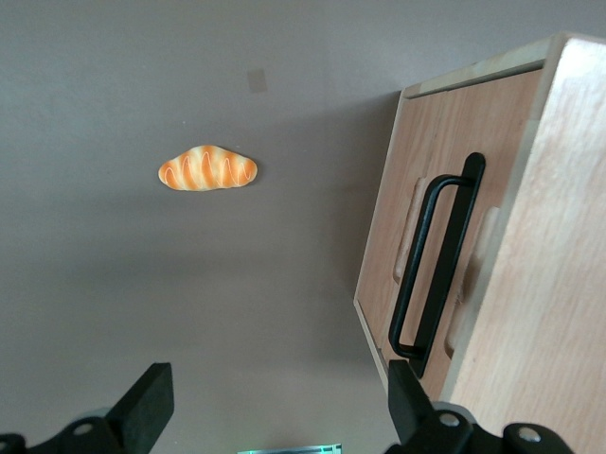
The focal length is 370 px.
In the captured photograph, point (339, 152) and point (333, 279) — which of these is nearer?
point (339, 152)

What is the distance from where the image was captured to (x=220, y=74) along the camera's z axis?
19.94 inches

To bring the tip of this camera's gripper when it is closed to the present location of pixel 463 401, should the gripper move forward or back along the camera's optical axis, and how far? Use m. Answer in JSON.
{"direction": "forward", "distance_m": 0.108}

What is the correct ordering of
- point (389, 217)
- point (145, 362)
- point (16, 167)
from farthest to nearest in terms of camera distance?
point (145, 362) → point (16, 167) → point (389, 217)

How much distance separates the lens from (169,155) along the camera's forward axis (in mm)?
532

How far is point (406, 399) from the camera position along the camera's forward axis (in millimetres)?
119

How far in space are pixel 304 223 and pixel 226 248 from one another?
12.7 centimetres

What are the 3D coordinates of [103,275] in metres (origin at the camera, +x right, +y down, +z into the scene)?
(-0.319, 0.068, 0.576)

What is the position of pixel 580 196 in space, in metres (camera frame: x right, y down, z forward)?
(0.175, -0.023, 0.232)

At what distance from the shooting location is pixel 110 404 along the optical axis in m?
0.64

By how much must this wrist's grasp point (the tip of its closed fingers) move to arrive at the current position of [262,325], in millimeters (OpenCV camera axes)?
(-59, 103, 446)

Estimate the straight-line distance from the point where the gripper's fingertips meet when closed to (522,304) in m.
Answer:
0.18

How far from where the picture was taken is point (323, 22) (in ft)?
1.62

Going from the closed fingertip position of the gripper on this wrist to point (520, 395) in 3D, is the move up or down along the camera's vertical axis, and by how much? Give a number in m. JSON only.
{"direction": "down", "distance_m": 0.070}

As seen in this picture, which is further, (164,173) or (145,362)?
(145,362)

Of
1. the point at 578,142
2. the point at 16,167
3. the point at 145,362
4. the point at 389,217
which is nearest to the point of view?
the point at 578,142

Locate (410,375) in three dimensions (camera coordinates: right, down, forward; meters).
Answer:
(0.037, 0.051, 0.131)

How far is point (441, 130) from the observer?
366mm

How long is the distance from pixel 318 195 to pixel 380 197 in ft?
0.30

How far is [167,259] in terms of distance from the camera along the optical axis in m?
0.57

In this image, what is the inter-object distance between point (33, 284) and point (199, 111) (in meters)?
0.38

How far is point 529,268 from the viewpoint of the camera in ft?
0.80

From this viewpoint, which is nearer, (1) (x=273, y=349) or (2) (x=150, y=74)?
(2) (x=150, y=74)

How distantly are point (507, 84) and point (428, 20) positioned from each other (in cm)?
29.8

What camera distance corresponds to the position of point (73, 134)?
51.9cm

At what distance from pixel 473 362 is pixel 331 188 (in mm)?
343

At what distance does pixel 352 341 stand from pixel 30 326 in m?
0.53
